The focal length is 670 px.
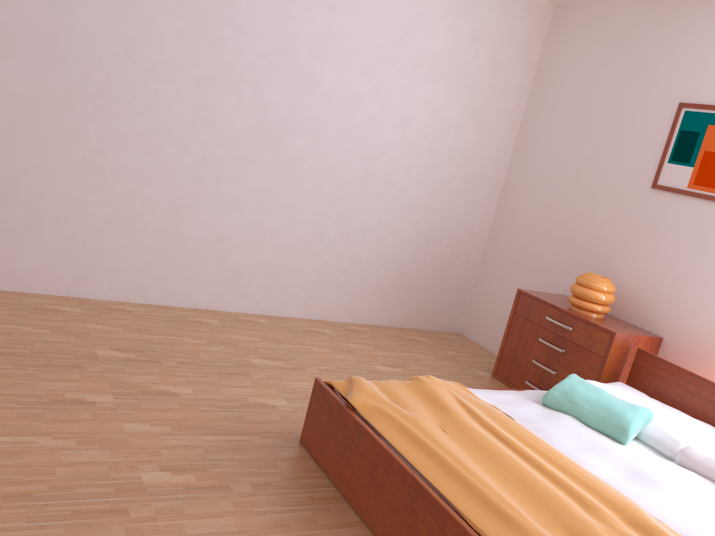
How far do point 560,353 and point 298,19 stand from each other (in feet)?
8.45

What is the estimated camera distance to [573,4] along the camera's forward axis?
4.86m

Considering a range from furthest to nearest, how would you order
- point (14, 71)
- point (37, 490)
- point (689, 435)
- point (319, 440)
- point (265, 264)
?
point (265, 264) → point (14, 71) → point (689, 435) → point (319, 440) → point (37, 490)

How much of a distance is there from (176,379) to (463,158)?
110 inches

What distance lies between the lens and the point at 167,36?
3.82 meters

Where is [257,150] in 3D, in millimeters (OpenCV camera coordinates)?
(-631, -738, 4249)

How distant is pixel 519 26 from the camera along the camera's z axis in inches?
194

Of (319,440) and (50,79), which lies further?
(50,79)

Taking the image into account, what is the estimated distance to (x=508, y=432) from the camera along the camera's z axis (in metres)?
2.65

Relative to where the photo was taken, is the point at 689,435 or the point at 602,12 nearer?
the point at 689,435

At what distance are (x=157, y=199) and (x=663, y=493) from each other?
3060mm

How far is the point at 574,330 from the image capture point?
3.98 meters

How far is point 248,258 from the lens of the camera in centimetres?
443

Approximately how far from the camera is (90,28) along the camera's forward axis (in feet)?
11.9

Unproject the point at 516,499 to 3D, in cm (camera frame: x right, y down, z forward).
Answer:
(50, 73, 214)

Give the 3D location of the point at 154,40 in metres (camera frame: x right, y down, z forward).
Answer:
(-1.14, -1.28, 3.79)

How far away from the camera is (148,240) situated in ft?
13.4

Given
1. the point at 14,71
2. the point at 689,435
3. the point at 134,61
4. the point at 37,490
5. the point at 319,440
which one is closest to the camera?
the point at 37,490

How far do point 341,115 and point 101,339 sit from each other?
2.09 meters

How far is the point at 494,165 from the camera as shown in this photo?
5163mm

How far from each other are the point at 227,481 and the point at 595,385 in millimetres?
1952

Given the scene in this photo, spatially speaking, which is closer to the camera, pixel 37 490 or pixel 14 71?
pixel 37 490

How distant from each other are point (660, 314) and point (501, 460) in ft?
6.82
